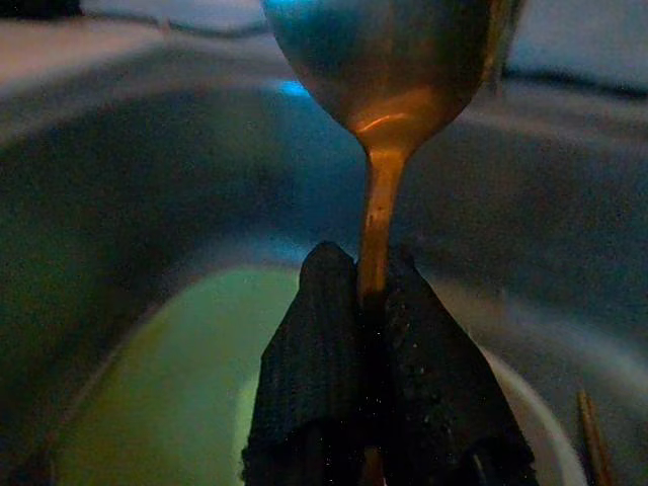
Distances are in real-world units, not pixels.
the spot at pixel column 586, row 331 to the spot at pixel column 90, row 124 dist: 39.5 cm
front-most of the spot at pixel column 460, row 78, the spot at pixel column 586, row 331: The spot at pixel column 460, row 78
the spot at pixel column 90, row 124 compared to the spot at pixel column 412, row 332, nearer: The spot at pixel column 412, row 332
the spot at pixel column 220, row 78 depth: 32.2 cm
